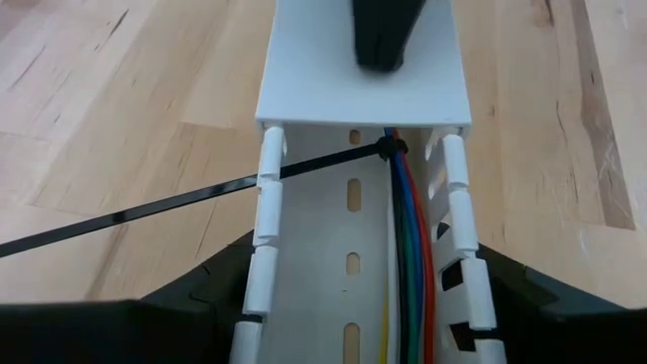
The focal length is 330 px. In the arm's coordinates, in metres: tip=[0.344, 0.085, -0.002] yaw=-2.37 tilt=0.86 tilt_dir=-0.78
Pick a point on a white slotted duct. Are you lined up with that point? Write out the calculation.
White slotted duct: pixel (353, 251)
Where the gripper would land, going straight down: (354, 254)
Error right in the picture: about -0.001 m
Error up in the picture: about 0.001 m
Picture right, in the arm's axes = (cos(yaw), sin(yaw)) = (cos(-2.37), sin(-2.37)) = (-0.717, -0.697)
Picture up, in the arm's axes = (-sin(yaw), cos(yaw)) = (0.697, -0.717)
Move = error right * picture right + error up * picture up = -0.001 * (-0.717, -0.697) + 0.001 * (0.697, -0.717) = (0.001, 0.000) m
Target = tip + move = (0.344, 0.085) + (0.001, 0.000) = (0.345, 0.085) m
Distance to move = sqrt(0.001^2 + 0.000^2) = 0.001 m
Lined up (within 0.02 m)? 0.001 < 0.02, so yes
